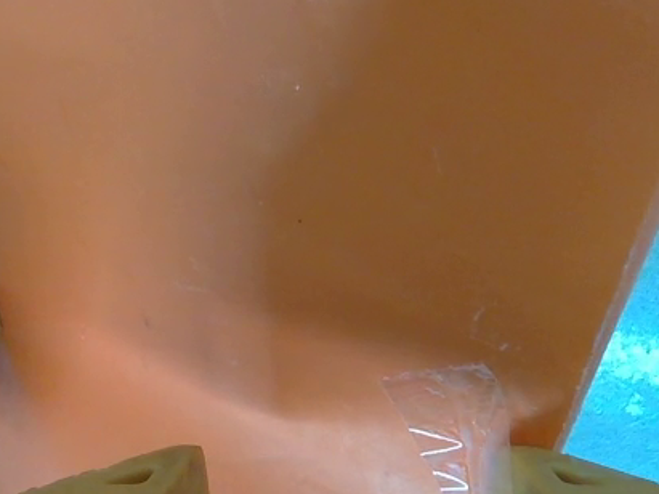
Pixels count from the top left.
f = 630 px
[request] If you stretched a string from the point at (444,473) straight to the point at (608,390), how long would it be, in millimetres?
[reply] 76
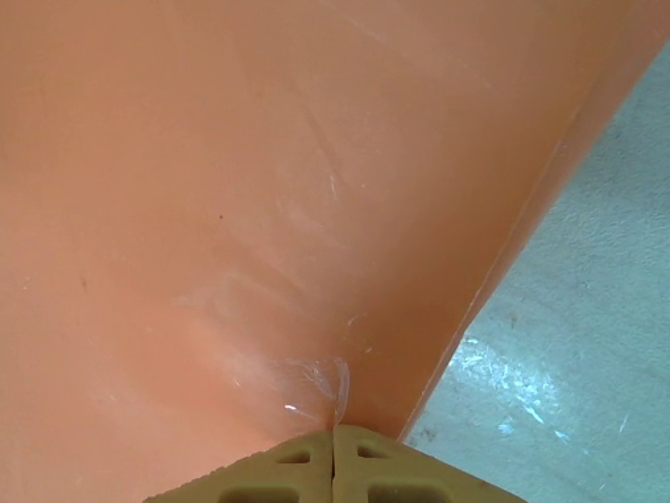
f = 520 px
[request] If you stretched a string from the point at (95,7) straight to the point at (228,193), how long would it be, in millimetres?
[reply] 69
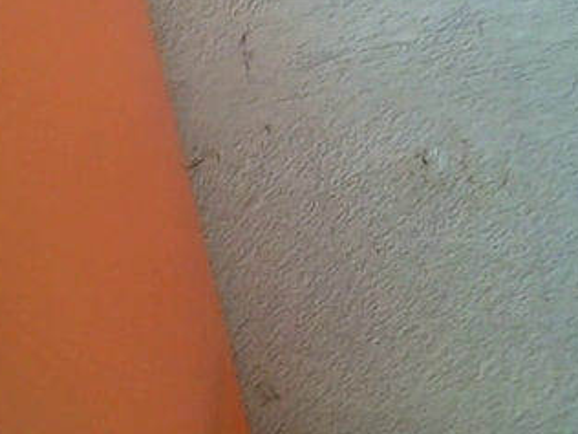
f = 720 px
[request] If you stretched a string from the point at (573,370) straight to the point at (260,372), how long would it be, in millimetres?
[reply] 37
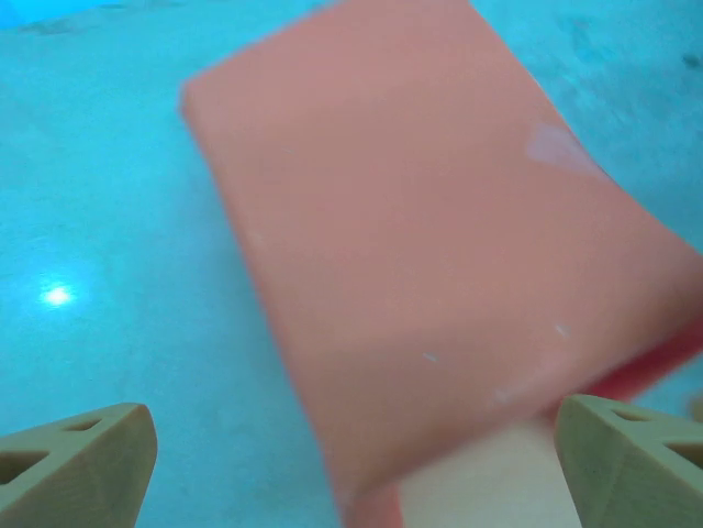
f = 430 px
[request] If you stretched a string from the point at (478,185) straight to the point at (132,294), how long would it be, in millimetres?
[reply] 199
